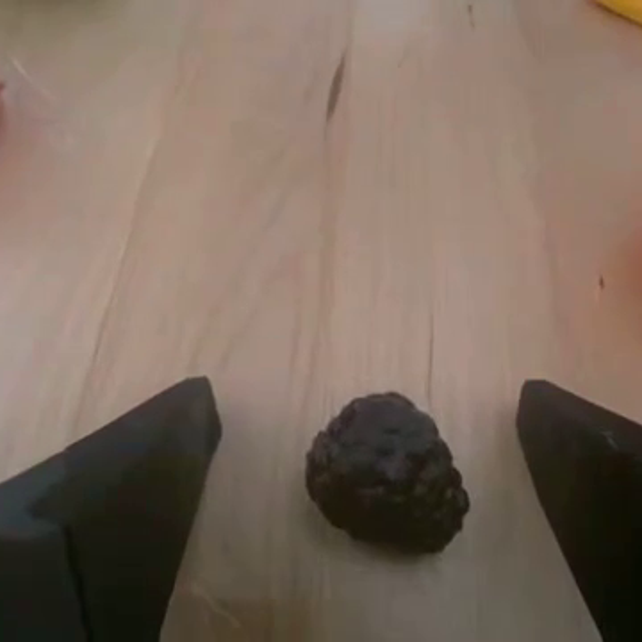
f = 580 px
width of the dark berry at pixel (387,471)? 2.7 cm.
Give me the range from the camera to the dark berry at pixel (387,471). 9.0 cm.
